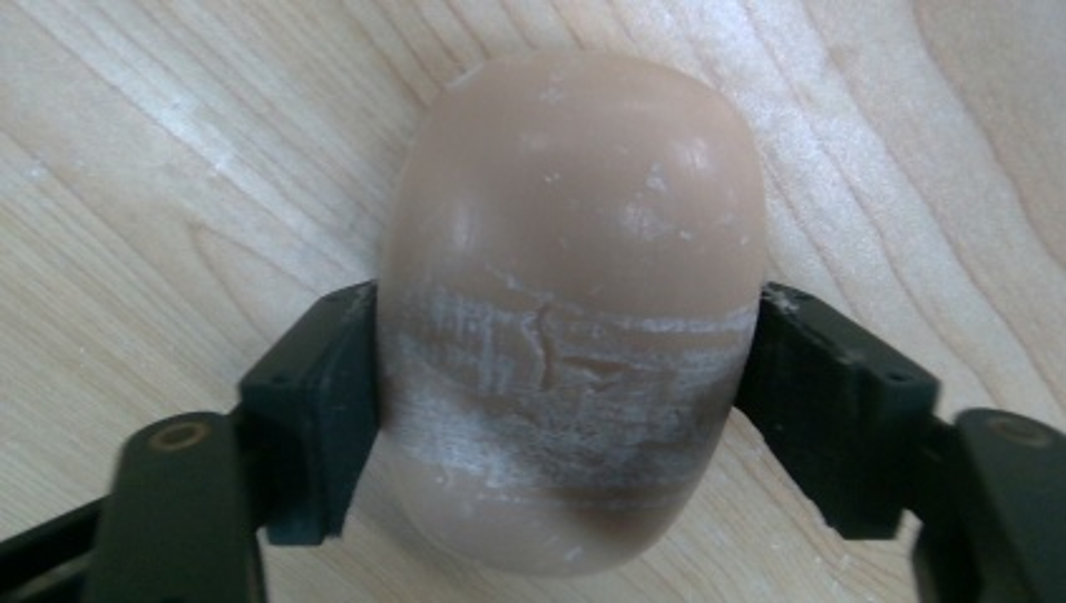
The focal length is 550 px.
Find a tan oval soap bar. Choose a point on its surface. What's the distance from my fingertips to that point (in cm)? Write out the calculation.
Where the fingertips would meet: at (574, 343), depth ≈ 11.2 cm
Tan oval soap bar: at (571, 302), depth ≈ 7.0 cm
Forward = object depth − fingertip depth = 7.0 − 11.2 = -4.2 cm
Right of the fingertips ≈ -0.4 cm
Down from the fingertips ≈ -0.8 cm
Total distance = √(forward² + right² + down²) = √((-4.2)² + (-0.4)² + (-0.8)²) = 4.3 cm
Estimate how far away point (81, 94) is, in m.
0.090
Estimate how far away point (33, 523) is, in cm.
13.0
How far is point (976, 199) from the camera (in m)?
0.091
